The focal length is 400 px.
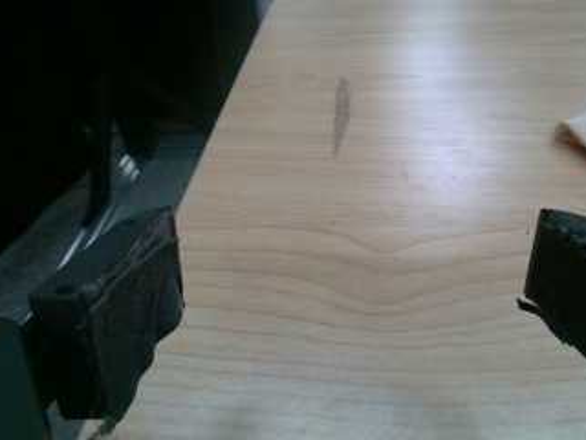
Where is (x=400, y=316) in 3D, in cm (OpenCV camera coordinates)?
(3.8, 3.4, 13.7)

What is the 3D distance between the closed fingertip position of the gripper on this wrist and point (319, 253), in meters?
0.047

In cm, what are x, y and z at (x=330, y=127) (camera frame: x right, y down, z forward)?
(2.2, -5.3, 22.7)

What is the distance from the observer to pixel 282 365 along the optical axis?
0.418 feet

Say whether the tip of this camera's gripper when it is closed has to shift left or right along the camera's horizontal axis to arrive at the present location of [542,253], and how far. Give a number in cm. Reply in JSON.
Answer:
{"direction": "right", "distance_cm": 4.1}

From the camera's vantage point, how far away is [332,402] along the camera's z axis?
11.8 centimetres

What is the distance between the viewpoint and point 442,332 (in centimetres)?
13.1

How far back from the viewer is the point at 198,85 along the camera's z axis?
1.196 meters

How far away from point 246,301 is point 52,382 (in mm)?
83

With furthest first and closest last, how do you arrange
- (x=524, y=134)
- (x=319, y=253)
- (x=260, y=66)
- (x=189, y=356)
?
(x=260, y=66) → (x=524, y=134) → (x=319, y=253) → (x=189, y=356)

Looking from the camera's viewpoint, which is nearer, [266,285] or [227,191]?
[266,285]

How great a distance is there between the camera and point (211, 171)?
8.04 inches

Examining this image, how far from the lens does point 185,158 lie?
1333 millimetres

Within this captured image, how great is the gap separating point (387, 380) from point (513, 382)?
0.127ft

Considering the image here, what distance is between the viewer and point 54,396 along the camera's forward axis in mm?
68

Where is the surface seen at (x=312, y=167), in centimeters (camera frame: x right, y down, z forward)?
(1.0, -2.6, 20.1)

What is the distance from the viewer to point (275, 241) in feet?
0.547

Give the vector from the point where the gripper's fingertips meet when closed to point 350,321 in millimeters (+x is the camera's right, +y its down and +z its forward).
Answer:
(5, 28, 24)

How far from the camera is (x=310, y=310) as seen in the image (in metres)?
0.141

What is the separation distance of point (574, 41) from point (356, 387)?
32.7cm

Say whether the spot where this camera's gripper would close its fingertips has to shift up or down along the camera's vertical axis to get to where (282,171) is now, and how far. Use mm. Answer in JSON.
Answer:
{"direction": "up", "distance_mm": 32}

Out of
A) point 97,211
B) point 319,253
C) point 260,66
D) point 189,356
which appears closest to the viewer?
point 189,356

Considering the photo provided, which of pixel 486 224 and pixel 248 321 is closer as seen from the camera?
pixel 248 321

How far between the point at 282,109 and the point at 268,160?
5.3 cm

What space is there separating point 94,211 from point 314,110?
109.9cm

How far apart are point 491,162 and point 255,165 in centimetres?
11.9

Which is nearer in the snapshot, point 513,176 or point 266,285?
point 266,285
